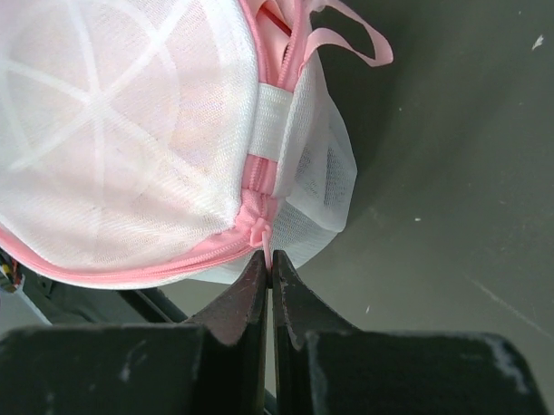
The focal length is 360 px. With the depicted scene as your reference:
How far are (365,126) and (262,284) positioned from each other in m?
0.146

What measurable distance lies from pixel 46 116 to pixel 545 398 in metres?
0.307

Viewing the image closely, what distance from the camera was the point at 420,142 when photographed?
0.205 metres

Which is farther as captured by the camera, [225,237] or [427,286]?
[427,286]

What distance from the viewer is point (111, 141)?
15.2 cm

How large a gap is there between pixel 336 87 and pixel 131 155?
13.2 centimetres

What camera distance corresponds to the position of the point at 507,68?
180mm

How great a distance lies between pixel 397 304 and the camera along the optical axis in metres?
0.233

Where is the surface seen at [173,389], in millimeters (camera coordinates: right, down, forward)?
(-9, 15, 30)

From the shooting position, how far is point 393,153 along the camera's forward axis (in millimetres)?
213

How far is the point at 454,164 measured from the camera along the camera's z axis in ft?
0.656

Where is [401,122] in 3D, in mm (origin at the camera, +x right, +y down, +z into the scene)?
(73, -50, 208)

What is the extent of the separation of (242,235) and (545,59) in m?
0.172

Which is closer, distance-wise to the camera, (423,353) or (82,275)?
(423,353)

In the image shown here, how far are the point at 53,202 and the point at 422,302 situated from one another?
21.3 centimetres

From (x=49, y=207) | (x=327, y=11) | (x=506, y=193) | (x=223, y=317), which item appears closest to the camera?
(x=223, y=317)

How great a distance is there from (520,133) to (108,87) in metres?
0.203

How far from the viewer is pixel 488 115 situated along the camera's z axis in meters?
0.188

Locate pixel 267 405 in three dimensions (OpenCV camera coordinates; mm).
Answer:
(-3, 59, 104)

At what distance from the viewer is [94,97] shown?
0.506ft

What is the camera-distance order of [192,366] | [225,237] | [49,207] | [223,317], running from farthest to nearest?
[49,207] > [225,237] > [223,317] > [192,366]

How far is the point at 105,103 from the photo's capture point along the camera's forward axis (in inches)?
6.01
